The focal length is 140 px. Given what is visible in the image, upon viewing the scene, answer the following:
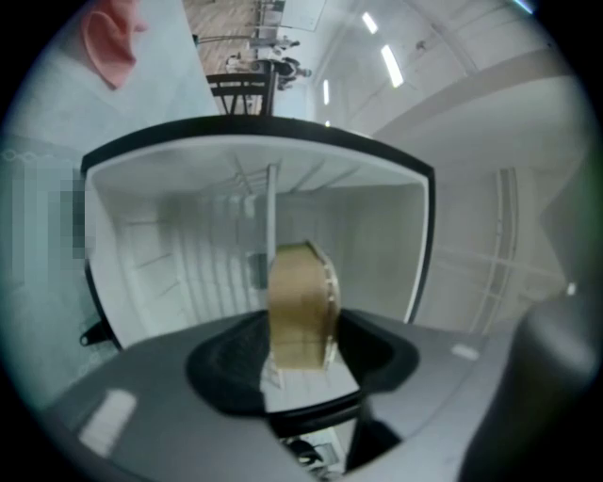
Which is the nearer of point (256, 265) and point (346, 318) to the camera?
point (346, 318)

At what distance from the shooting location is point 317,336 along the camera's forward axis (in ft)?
0.29

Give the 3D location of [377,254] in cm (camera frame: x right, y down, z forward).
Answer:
(13.1, 2.4, 23.2)

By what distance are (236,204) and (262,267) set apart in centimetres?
14.9

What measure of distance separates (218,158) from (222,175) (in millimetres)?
47

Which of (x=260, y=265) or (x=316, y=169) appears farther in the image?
(x=260, y=265)

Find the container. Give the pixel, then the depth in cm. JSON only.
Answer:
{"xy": [300, 306], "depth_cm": 9.1}

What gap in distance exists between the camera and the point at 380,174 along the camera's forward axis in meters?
0.15

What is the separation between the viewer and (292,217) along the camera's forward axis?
309mm

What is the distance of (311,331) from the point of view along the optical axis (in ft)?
0.29

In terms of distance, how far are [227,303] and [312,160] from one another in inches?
13.64

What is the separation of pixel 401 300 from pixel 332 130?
0.798ft

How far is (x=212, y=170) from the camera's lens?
0.444ft

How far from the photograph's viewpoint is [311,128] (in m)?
0.10

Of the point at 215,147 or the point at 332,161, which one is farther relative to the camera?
the point at 332,161

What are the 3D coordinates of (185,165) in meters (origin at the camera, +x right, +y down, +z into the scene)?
(-0.118, -0.076, 0.109)

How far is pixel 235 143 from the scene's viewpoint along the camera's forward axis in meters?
0.09

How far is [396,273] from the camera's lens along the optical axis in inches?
7.72
